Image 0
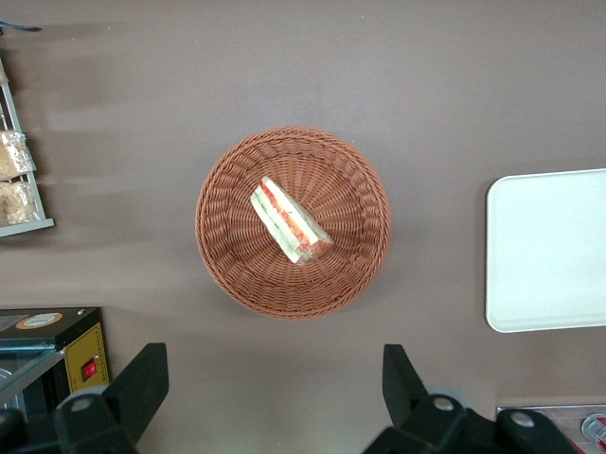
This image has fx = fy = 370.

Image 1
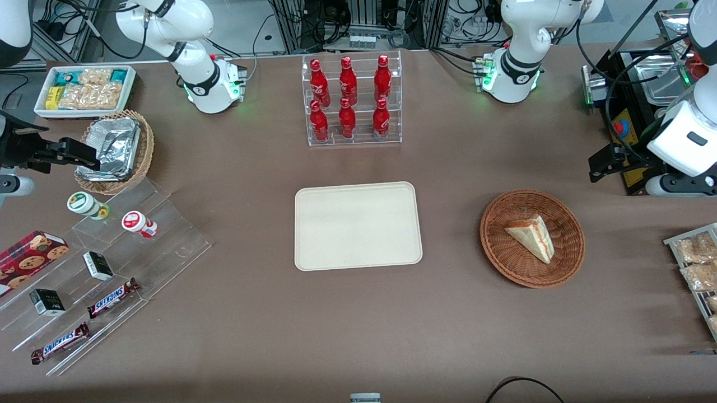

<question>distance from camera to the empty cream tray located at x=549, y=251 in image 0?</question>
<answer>602 millimeters</answer>
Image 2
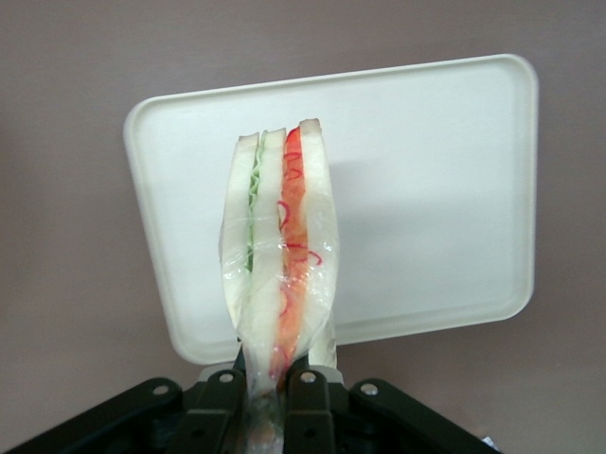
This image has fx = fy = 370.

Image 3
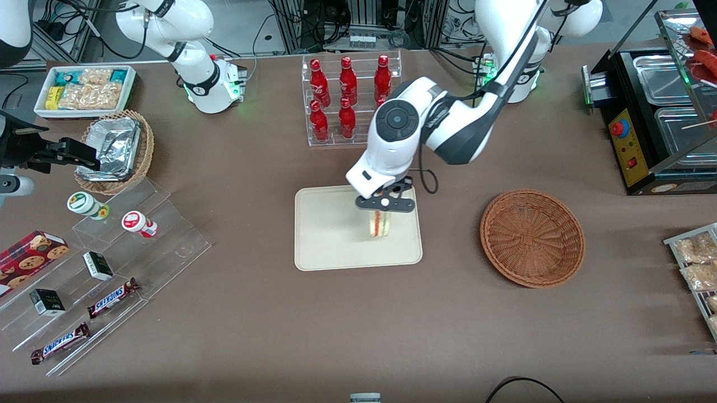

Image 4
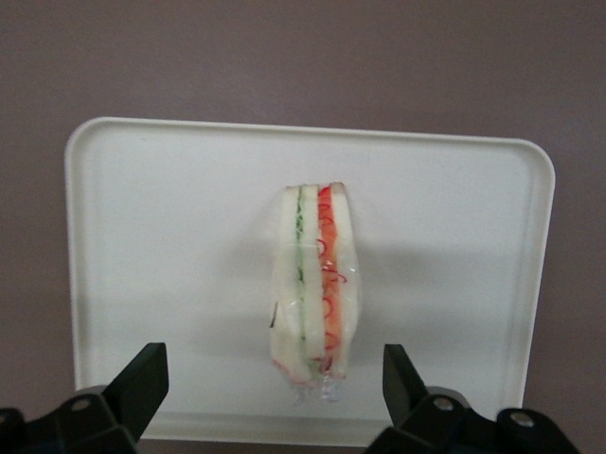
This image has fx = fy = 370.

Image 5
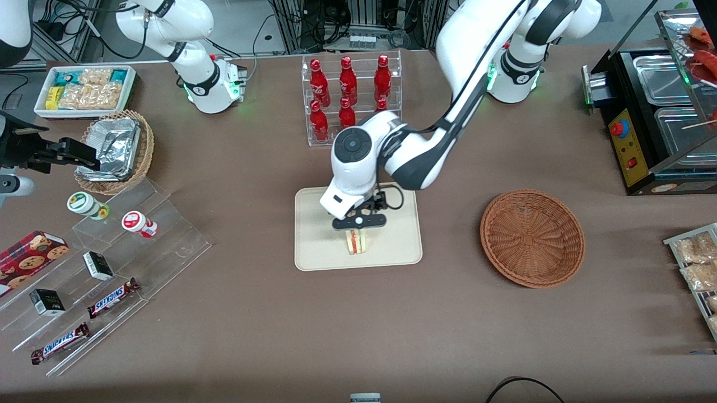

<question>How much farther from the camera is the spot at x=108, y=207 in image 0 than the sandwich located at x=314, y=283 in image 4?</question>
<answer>373 millimeters</answer>
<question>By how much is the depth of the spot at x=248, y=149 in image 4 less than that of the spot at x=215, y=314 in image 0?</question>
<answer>349 millimeters</answer>
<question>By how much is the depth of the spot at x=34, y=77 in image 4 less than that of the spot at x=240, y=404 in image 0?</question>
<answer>386 millimeters</answer>
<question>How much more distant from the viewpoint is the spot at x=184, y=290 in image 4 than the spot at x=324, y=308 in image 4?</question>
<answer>74 millimeters</answer>
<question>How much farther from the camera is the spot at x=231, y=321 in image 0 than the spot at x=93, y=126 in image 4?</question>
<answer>356 millimeters</answer>
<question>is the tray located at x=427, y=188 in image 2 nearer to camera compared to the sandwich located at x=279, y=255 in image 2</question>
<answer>no</answer>
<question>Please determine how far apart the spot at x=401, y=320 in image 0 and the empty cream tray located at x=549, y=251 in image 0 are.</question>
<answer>269 millimeters</answer>
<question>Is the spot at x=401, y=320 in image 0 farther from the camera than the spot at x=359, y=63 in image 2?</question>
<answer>yes</answer>
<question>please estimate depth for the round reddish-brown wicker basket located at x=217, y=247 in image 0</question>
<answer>578 millimeters</answer>
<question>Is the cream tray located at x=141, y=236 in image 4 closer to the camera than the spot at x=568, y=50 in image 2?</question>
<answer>yes</answer>
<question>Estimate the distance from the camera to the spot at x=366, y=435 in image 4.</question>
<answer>324 millimeters</answer>
